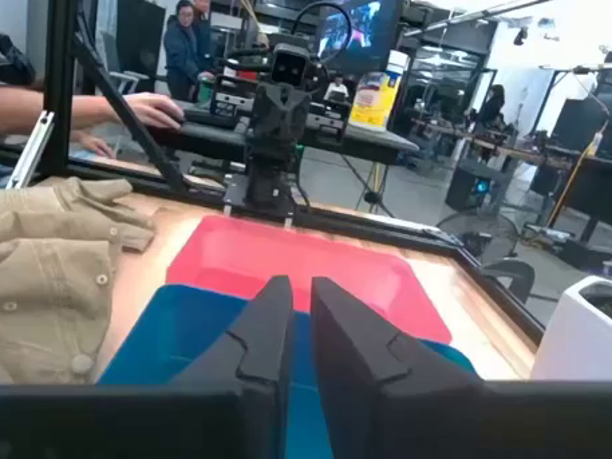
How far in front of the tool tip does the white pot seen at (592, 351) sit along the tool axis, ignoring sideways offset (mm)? 156 mm.
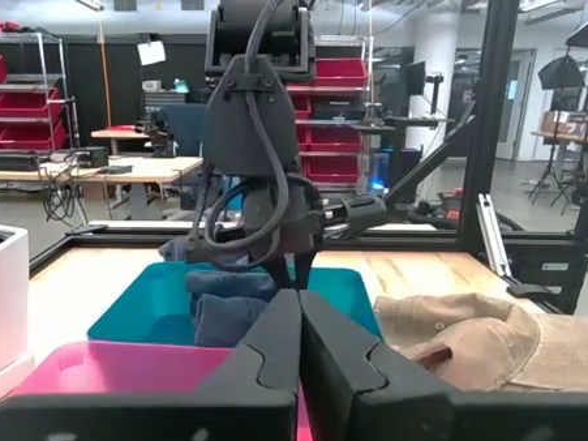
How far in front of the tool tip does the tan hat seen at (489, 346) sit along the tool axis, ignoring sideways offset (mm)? 185 mm.
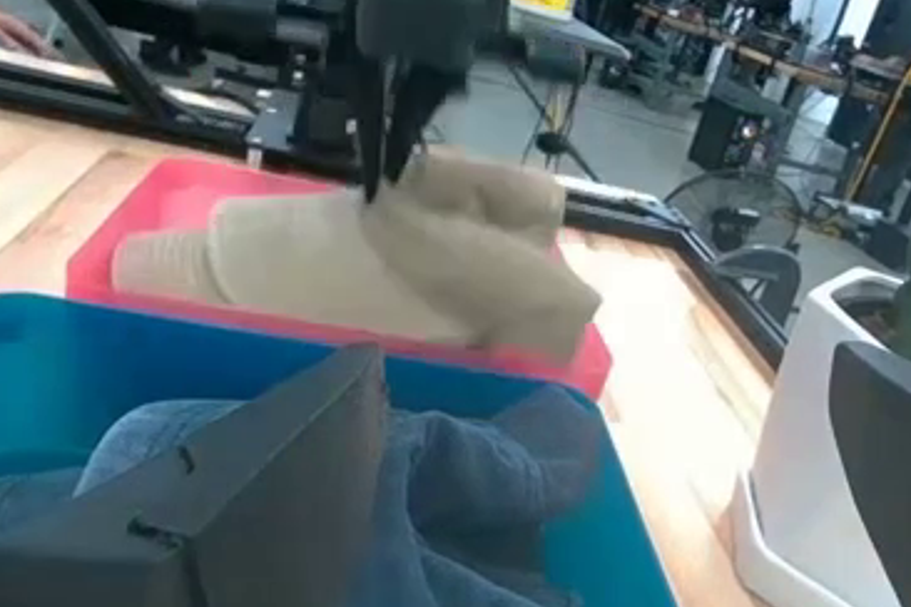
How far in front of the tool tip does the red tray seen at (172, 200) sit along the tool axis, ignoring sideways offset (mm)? 350 mm.
